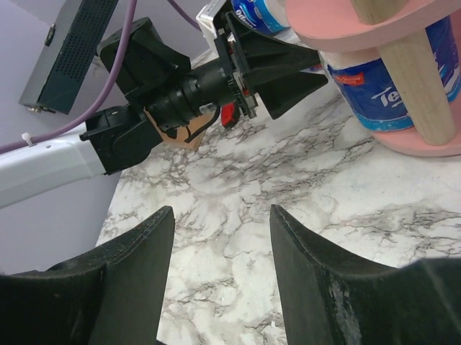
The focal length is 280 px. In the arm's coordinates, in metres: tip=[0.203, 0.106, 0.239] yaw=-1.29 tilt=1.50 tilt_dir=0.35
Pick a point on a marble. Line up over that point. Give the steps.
Marble: at (385, 204)
Where the gripper would land: (373, 284)
Error right in the image ≈ 0.036 m
Error up in the image ≈ 0.080 m
Image right, in the arm's axes = (cos(yaw), sin(yaw)) = (cos(-1.29), sin(-1.29)) = (0.277, -0.961)
Image up, in the arm's axes = (-sin(yaw), cos(yaw)) = (0.961, 0.277)
Move = error right × image right + error up × image up = 0.036 × (0.277, -0.961) + 0.080 × (0.961, 0.277) = (0.087, -0.012) m
New position = tip + move = (0.203, 0.106) + (0.087, -0.012) = (0.290, 0.094) m
Distance to move = √(0.087² + (-0.012)²) = 0.088 m
Lined up before moving (within 0.02 m)? 0.088 ≥ 0.02, so no
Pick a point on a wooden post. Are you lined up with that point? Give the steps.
Wooden post: at (407, 57)
Where the gripper would land: (373, 284)
Error right in the image ≈ 0.108 m
Error up in the image ≈ 0.108 m
Image right, in the arm's axes = (cos(yaw), sin(yaw)) = (cos(-1.29), sin(-1.29)) = (0.277, -0.961)
Image up, in the arm's axes = (-sin(yaw), cos(yaw)) = (0.961, 0.277)
Move = error right × image right + error up × image up = 0.108 × (0.277, -0.961) + 0.108 × (0.961, 0.277) = (0.134, -0.074) m
New position = tip + move = (0.203, 0.106) + (0.134, -0.074) = (0.337, 0.032) m
Distance to move = √(0.134² + (-0.074)²) = 0.153 m
Lined up (within 0.02 m)? 0.153 ≥ 0.02, so no
